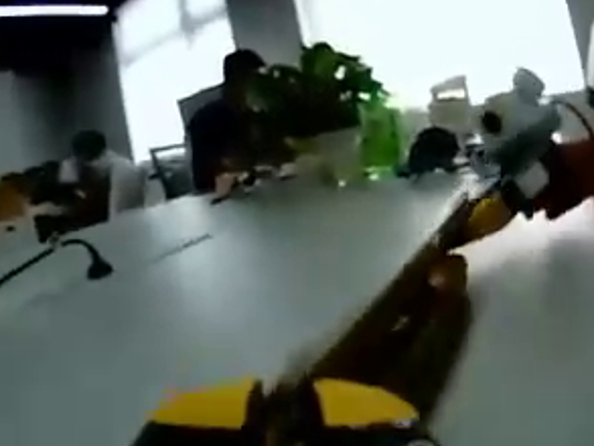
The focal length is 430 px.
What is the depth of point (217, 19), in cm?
336.1
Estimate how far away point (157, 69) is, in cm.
398.9
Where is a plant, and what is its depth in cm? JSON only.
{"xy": [311, 98], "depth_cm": 106.1}
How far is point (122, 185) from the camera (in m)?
2.681
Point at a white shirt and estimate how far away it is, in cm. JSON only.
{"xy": [126, 183], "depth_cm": 272.2}
